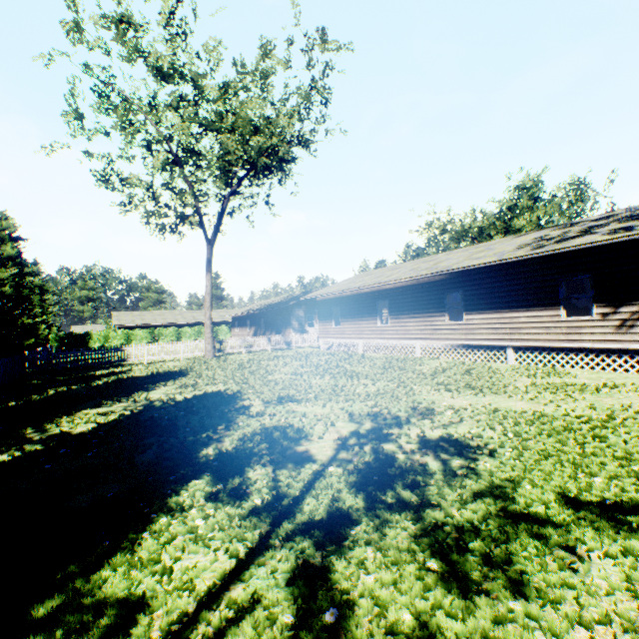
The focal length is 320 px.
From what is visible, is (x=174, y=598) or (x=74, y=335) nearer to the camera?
(x=174, y=598)

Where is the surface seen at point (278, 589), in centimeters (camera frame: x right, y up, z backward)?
(-35, -225, -266)

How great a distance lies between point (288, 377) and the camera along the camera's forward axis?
12969 mm

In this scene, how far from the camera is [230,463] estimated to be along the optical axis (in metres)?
5.13

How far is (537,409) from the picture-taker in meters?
7.34

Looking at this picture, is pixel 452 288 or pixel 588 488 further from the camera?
pixel 452 288

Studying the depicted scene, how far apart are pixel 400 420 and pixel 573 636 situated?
4.97m

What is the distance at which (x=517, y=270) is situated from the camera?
13414mm

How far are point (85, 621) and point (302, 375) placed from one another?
11301 millimetres

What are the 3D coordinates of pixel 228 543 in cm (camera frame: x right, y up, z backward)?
(-91, -223, -317)

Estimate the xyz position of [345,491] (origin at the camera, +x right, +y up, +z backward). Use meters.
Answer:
(0.35, -2.25, -4.18)

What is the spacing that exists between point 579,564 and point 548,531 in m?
0.38

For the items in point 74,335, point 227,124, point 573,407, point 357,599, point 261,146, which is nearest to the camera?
point 357,599

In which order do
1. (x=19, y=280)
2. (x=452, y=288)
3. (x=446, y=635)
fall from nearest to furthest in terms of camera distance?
(x=446, y=635), (x=452, y=288), (x=19, y=280)

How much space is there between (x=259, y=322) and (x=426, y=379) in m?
32.7

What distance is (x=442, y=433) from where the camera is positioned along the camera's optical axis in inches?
241

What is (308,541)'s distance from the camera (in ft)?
10.3

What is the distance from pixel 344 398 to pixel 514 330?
29.2 ft

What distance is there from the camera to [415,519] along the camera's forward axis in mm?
3514

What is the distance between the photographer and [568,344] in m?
11.9

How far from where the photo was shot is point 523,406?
761 cm

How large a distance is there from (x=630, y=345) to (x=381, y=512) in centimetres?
1178

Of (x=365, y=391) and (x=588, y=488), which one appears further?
(x=365, y=391)
